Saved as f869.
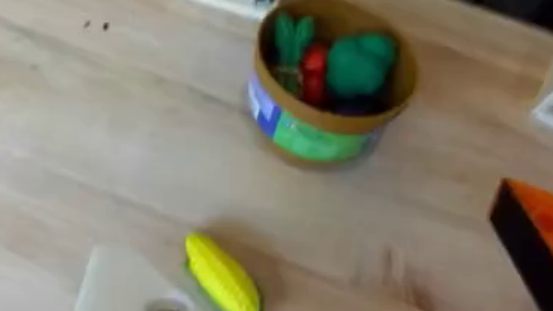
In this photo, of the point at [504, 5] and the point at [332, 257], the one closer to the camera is the point at [332, 257].
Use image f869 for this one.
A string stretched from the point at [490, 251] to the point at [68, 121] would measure 396 millimetres.
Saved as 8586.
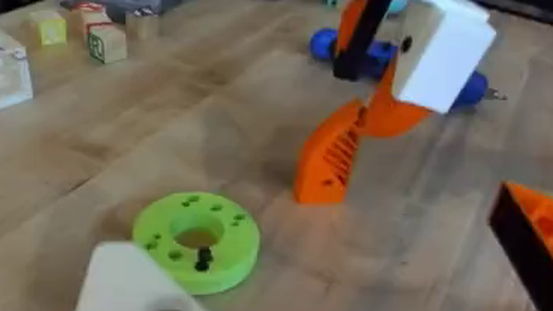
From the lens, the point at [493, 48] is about 778 millimetres away.
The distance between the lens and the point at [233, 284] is 356 millimetres.
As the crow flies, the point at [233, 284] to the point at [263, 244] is 52 millimetres.
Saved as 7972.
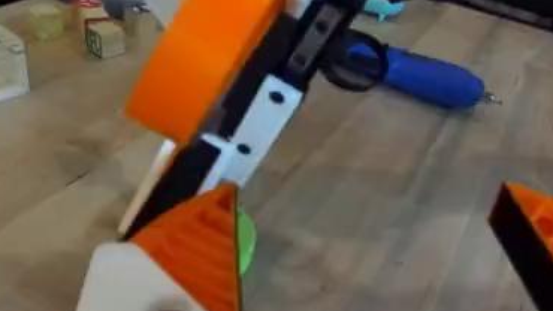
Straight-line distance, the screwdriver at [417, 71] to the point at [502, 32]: 326 millimetres.
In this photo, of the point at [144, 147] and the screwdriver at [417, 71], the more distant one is the screwdriver at [417, 71].
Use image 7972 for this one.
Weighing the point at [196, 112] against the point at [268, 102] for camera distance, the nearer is the point at [196, 112].
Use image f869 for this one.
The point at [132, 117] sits 497 millimetres from the camera.
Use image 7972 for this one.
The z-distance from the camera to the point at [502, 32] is 863 millimetres.
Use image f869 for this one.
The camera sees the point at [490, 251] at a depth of 495 millimetres.
